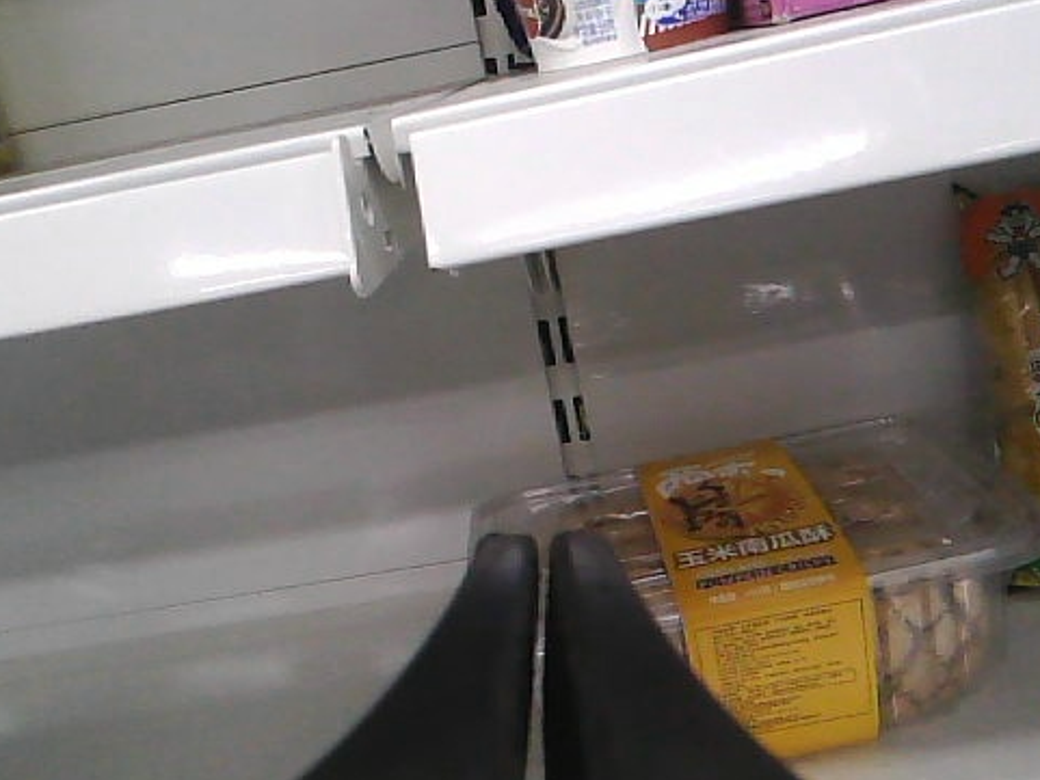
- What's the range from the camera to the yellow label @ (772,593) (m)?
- around 0.426 metres
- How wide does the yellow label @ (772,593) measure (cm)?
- around 7.3 centimetres
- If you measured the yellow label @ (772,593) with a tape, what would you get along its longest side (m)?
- around 0.150 metres
